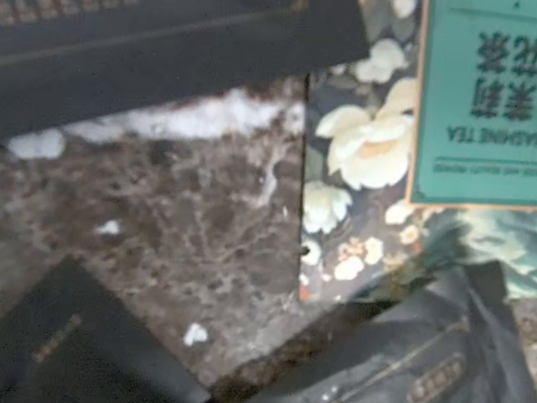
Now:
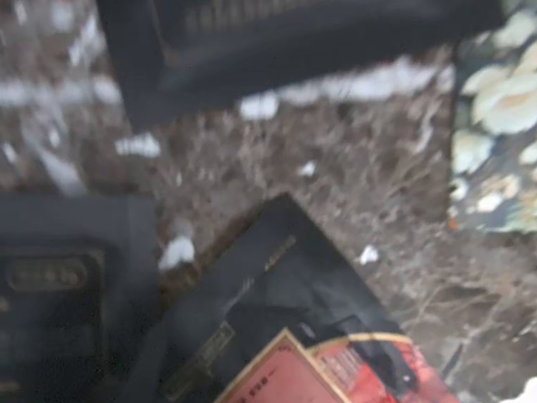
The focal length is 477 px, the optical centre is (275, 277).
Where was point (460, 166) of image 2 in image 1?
[312, 225]
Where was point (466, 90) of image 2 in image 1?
[320, 132]
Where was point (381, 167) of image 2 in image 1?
[211, 225]
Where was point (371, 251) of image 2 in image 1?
[198, 329]
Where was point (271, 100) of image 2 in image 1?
[53, 136]
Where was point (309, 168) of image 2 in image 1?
[111, 226]
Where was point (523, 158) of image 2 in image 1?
[389, 217]
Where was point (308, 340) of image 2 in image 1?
out of view
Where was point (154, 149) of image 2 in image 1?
out of view
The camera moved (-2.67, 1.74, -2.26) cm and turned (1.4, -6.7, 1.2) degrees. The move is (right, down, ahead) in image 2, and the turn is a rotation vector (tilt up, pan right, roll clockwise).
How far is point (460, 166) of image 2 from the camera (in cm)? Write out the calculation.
Match in image 1: (312, 225)
Lens distortion: small, but non-square pixels can throw off triangulation
Estimated depth ≈ 11.5 cm
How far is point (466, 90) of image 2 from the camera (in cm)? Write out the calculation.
Match in image 1: (320, 132)
Lens distortion: small, but non-square pixels can throw off triangulation
Estimated depth ≈ 11.3 cm
